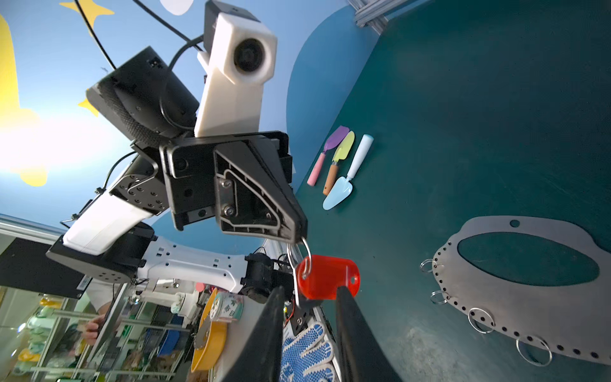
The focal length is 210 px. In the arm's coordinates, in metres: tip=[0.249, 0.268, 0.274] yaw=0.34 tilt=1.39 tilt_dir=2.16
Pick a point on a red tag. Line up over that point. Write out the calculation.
Red tag: pixel (334, 272)
Going straight down, the gripper lands at: (522, 355)
Error right in the picture ~ -0.002 m
Error up in the picture ~ 0.016 m
Picture right, in the arm's axes = (cos(yaw), sin(yaw)) = (cos(0.34), sin(0.34)) = (0.943, 0.333)
Picture up, in the arm's axes = (-sin(yaw), cos(yaw)) = (-0.333, 0.943)
Move = error right * picture right + error up * picture up = -0.002 * (0.943, 0.333) + 0.016 * (-0.333, 0.943) = (-0.007, 0.014) m
New position = tip + move = (0.249, 0.268) + (-0.007, 0.014) = (0.242, 0.282) m
Length of the move = sqrt((-0.007)**2 + 0.014**2) = 0.016 m
Already lined up (within 0.02 m)? 0.016 < 0.02, so yes
